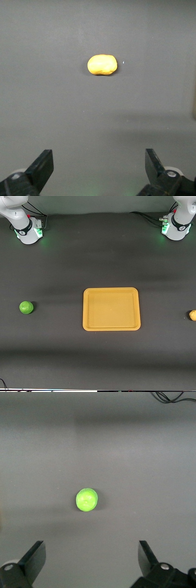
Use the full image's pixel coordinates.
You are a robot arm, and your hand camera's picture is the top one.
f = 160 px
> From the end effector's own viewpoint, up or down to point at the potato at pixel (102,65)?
up
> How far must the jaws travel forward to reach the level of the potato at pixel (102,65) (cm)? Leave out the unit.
33.5
